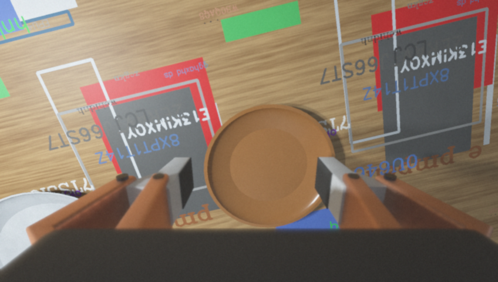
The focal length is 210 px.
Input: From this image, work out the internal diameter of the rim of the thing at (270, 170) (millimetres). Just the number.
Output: 143
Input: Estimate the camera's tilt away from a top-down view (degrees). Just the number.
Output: 15
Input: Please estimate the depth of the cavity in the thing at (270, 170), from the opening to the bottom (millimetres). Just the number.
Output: 13
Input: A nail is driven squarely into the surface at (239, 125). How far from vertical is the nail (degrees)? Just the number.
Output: 26
